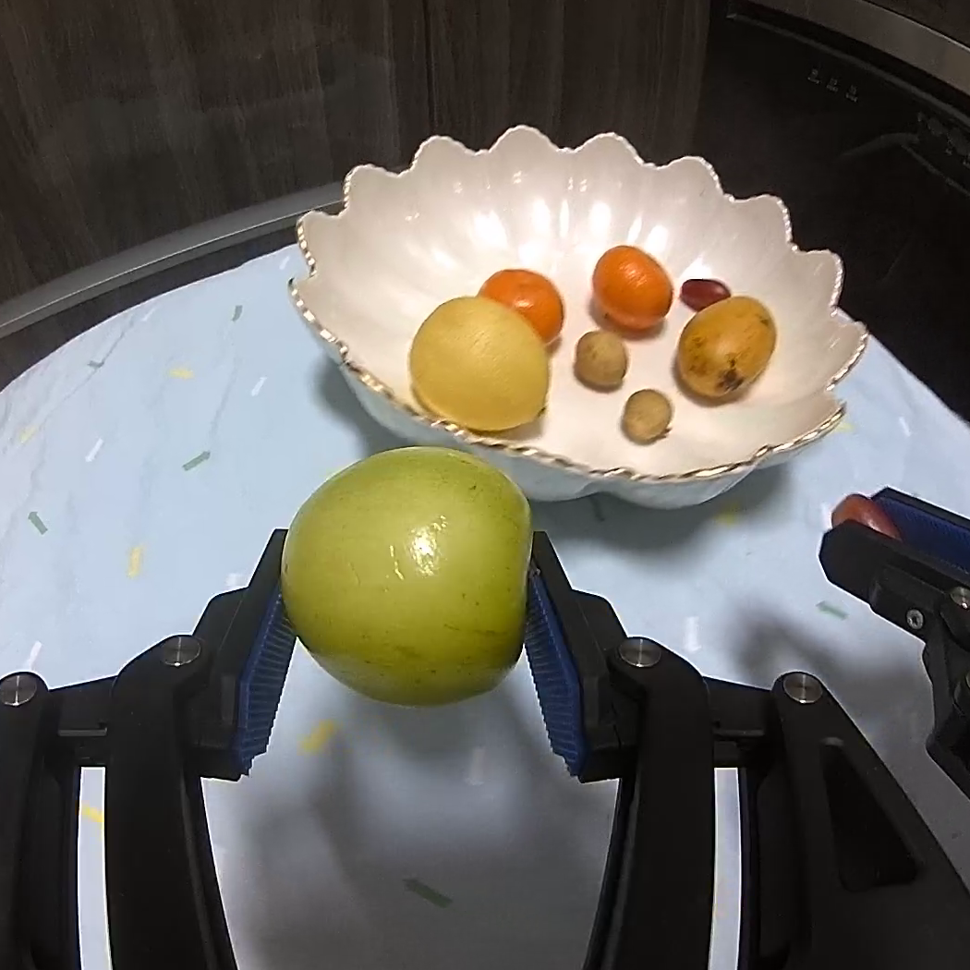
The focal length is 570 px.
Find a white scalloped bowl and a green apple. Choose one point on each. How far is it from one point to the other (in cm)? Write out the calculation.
White scalloped bowl: at (417, 237), depth ≈ 33.5 cm
Green apple: at (406, 554), depth ≈ 8.4 cm
Difference in the image plane ≈ 12.2 cm
Depth difference = 33.5 - 8.4 = 25.1 cm
Total distance = √(difference in the image plane² + depth difference²) = √(12.2² + 25.1²) = 27.9 cm
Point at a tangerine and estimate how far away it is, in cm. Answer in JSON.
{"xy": [633, 287], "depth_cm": 27.5}
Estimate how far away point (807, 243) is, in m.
0.586
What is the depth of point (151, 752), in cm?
5.4
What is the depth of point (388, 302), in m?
0.307
